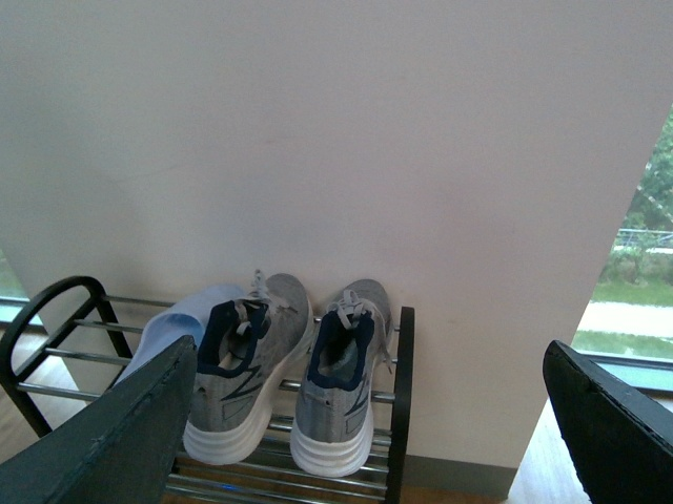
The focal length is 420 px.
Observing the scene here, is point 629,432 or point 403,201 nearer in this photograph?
point 629,432

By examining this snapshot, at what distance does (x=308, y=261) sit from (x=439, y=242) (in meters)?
0.19

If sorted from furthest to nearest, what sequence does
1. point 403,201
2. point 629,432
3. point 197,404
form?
1. point 403,201
2. point 197,404
3. point 629,432

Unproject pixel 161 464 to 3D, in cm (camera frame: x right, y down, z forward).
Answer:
(-3.6, 4.2, 8.4)

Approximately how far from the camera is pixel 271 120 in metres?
0.53

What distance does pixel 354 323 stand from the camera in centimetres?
52.1

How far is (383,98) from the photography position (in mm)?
502

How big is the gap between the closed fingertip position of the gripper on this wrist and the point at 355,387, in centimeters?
36.3

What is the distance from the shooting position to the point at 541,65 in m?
0.46

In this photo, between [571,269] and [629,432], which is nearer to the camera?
[629,432]

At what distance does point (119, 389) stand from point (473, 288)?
0.58 m

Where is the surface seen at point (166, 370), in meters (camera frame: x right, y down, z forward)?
(-0.034, 0.023, 0.084)

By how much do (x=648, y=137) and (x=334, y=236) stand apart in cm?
39.5

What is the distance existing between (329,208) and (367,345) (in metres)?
0.20

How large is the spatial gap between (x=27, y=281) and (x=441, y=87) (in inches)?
29.39

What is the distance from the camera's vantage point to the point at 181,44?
504 millimetres

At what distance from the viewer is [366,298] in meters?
0.57

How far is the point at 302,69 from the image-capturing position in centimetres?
49.8

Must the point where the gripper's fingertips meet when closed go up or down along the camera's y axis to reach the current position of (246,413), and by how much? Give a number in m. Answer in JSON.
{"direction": "down", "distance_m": 0.148}

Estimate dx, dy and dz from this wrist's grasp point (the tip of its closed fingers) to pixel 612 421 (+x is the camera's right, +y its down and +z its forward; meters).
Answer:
(0.043, 0.008, -0.024)

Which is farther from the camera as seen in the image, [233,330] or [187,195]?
[187,195]

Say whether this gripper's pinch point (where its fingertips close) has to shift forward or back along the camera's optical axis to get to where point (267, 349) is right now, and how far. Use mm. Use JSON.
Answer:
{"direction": "forward", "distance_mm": 376}

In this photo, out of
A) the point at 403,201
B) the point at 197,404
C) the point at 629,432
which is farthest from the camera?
the point at 403,201

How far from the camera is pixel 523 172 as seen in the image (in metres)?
0.52

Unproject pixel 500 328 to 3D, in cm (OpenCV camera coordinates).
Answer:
(24.7, 10.8, 63.1)

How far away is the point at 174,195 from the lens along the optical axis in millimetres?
603

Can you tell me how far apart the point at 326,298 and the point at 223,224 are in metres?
0.19
